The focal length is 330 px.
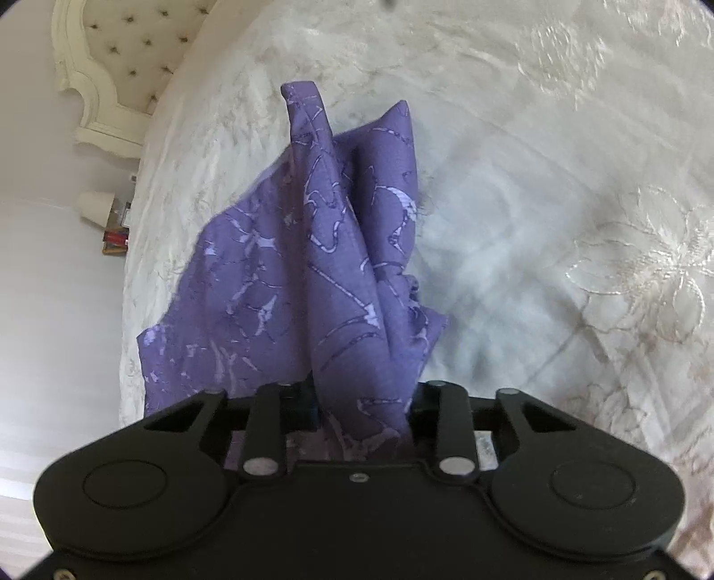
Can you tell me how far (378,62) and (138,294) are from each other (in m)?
0.749

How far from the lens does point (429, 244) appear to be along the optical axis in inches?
6.38

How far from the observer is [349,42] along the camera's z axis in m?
0.217

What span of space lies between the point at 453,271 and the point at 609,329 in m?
0.077

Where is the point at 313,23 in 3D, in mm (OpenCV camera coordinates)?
(-53, -316, 278)

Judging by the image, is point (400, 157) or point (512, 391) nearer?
point (512, 391)

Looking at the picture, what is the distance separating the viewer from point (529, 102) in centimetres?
12.3

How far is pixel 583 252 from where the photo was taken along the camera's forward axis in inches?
4.17

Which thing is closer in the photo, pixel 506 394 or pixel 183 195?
pixel 506 394

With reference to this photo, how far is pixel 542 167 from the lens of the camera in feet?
0.393

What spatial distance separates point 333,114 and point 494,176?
0.135 m

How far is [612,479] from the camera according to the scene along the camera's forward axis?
4.3cm

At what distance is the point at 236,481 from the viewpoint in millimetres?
55

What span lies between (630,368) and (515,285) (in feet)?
0.196

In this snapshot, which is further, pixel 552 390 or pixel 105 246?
pixel 105 246

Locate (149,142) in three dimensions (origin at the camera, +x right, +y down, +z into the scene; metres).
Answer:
(-0.838, -0.634, 1.018)

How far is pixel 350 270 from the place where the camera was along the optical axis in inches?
4.68

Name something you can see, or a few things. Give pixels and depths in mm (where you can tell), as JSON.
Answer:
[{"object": "headboard", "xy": [121, 49]}, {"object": "small bedside lamp", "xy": [96, 205], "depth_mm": 1292}, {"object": "garment", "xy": [339, 268], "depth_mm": 120}, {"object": "bedspread", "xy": [558, 223], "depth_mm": 115}]
